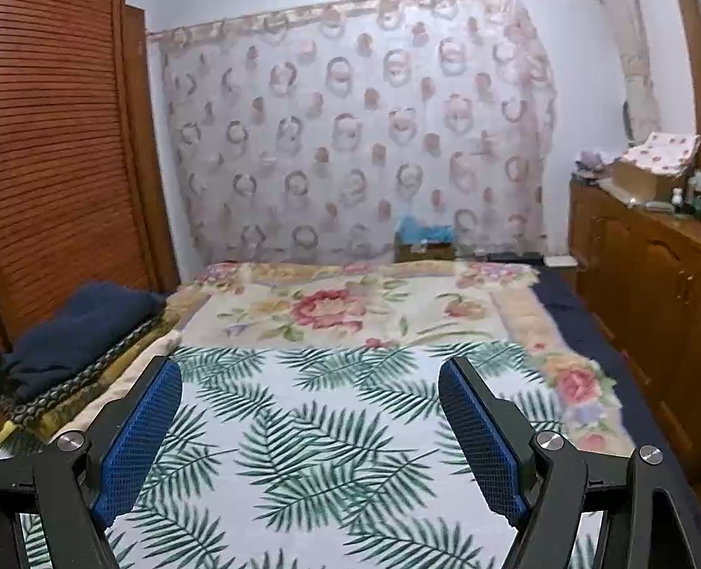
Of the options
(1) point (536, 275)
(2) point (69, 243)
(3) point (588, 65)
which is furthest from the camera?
(3) point (588, 65)

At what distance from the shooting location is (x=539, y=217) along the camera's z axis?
1.991 meters

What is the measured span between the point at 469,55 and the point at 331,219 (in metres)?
1.185

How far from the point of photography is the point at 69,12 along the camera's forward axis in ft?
2.504

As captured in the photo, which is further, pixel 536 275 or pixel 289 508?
pixel 536 275

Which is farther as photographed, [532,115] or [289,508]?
[532,115]

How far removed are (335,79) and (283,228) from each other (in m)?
0.886

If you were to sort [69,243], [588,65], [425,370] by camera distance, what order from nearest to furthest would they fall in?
[425,370], [69,243], [588,65]

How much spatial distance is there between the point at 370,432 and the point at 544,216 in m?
2.008

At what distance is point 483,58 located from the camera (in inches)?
68.66

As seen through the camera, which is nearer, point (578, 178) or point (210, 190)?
point (578, 178)

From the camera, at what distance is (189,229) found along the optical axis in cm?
232.9

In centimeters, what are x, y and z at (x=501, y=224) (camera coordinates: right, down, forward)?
(83.0, -31.7, 204.4)

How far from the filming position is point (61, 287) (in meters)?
0.913

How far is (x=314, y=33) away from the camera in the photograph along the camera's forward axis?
5.917 ft

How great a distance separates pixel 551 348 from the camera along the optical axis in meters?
0.909

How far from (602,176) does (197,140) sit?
7.265 feet

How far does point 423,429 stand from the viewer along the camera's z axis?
37.4cm

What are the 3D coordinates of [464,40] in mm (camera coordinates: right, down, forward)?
(626, -1253, 1722)

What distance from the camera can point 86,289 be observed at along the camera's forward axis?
1.786ft

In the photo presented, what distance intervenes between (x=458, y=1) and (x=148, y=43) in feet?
6.049

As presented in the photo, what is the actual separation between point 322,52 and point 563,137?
1.391m

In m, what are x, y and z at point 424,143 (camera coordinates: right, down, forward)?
(0.397, -0.732, 1.971)
